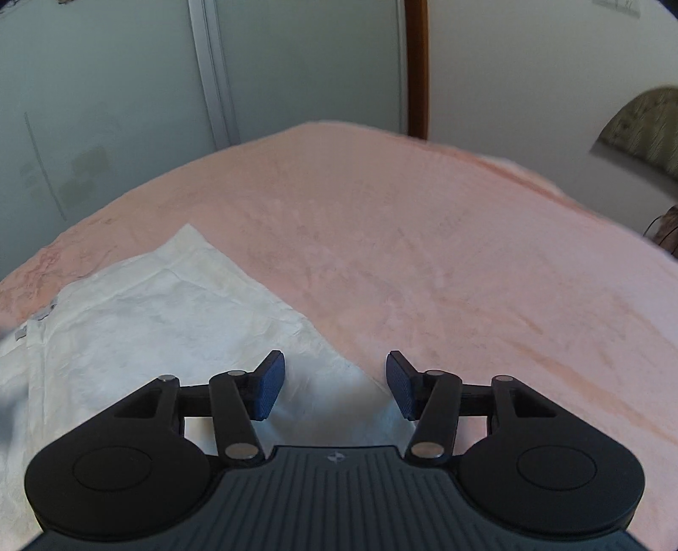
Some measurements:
Camera-to-spot at (391, 95) range (cm)?
112.9 centimetres
Find the real distance, not the image one, between the spot at (493, 207) and the spot at (391, 95). [cm]
113.3 centimetres
Of the two, the spot at (561, 271) and the spot at (493, 207), which is closest to the camera?
the spot at (561, 271)
